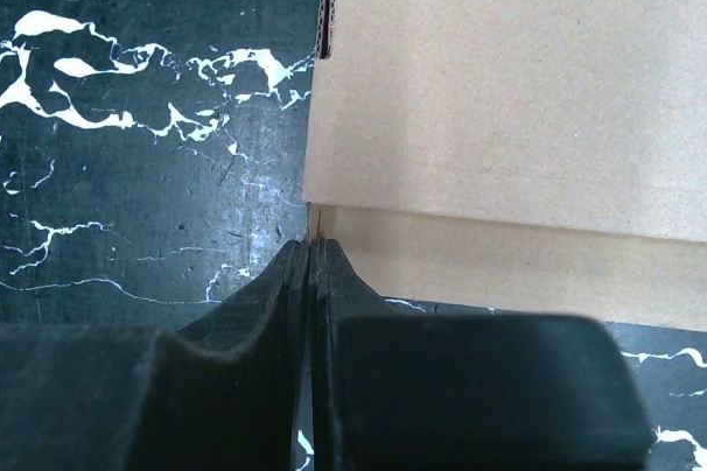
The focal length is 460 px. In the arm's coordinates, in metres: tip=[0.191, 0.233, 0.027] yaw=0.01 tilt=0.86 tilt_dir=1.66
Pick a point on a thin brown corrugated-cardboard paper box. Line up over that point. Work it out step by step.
Thin brown corrugated-cardboard paper box: pixel (509, 127)
Going straight down, the gripper lands at: (309, 248)
Gap right in the picture ≈ 0.064 m
Gap up in the picture ≈ 0.040 m
Picture right, in the arm's axes = (cos(yaw), sin(yaw)) = (cos(0.01), sin(0.01)) = (1.000, 0.010)
Picture up, in the arm's axes = (-sin(yaw), cos(yaw)) = (-0.010, 1.000)
Move = gap right × picture right + gap up × picture up = 0.064 × (1.000, 0.010) + 0.040 × (-0.010, 1.000) = (0.064, 0.041) m
Target = tip + move = (0.191, 0.233) + (0.064, 0.041) = (0.255, 0.274) m
Length of the move = √(0.064² + 0.041²) = 0.076 m
Lined up already (within 0.02 m)? 0.076 ≥ 0.02, so no
